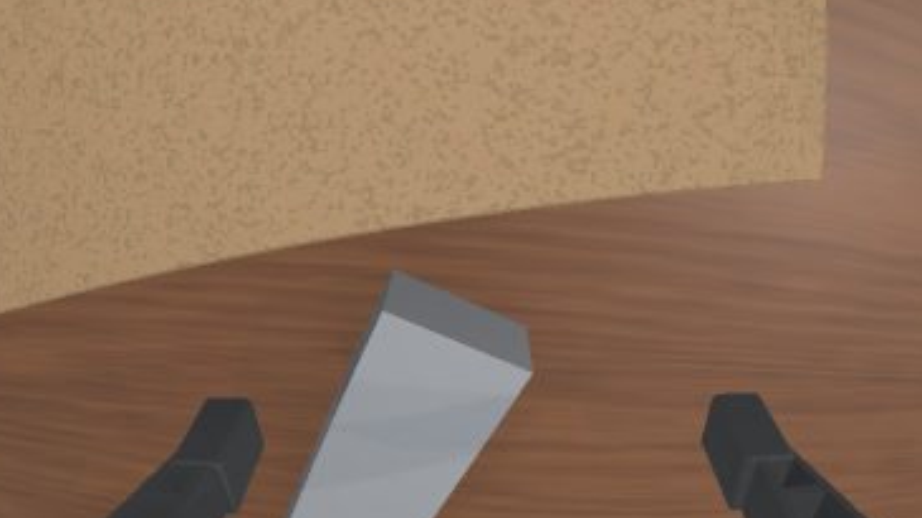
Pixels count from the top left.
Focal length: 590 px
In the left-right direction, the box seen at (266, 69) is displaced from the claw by 29 mm left.
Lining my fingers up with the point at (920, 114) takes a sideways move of 96 mm right.
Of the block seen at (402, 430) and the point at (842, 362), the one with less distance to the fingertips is the block seen at (402, 430).
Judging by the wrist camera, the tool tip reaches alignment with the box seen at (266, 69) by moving up.
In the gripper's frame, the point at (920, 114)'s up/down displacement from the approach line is 58 mm up.
